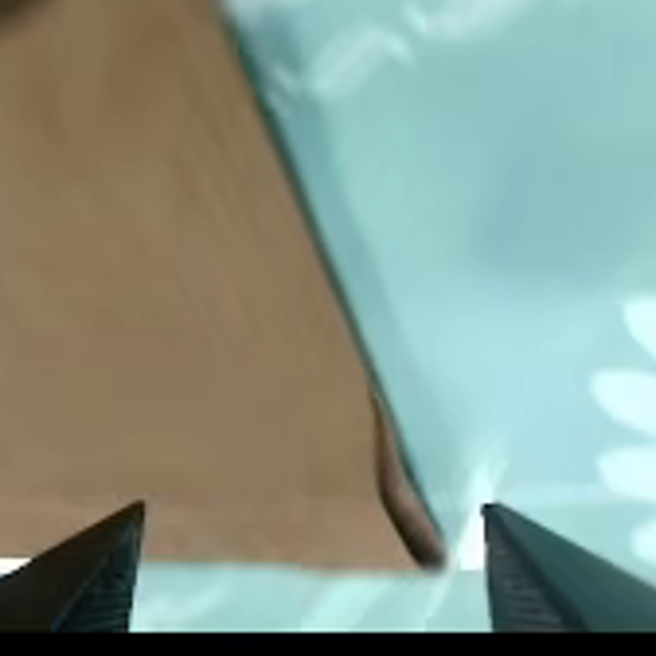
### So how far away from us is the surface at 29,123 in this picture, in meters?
Estimated at 0.263 meters.

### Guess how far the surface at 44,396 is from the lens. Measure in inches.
The surface at 44,396 sits about 12.8 inches away.

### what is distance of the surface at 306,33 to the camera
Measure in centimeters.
Around 20.4 centimeters.

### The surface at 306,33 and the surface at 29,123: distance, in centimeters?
They're about 10.2 centimeters apart.

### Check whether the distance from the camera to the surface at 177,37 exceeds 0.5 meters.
no

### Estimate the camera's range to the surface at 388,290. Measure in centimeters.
The depth is 22.5 centimeters.

